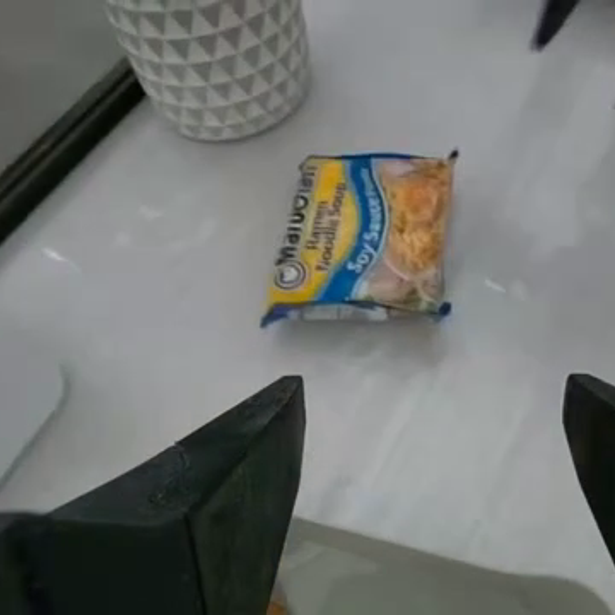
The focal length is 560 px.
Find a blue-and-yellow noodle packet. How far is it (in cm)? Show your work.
Location: (357, 272)
Edge pixels: (282, 240), (445, 237)
Size in the image = √((445 - 282)² + (240 - 237)²) = 163 px
True size ≈ 9.8 cm
Distance from the camera = focal length × true size / size in the image = 560 × 9.8 / 163 = 33.7 cm
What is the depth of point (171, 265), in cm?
36.8
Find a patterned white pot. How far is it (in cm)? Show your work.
Location: (217, 50)
Edge pixels: (134, 70), (308, 70)
Size in the image = 308 - 134 = 174 px
True size ≈ 12.0 cm
Distance from the camera = focal length × true size / size in the image = 560 × 12.0 / 174 = 38.6 cm
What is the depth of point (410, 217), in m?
0.335
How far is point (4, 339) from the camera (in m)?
0.275
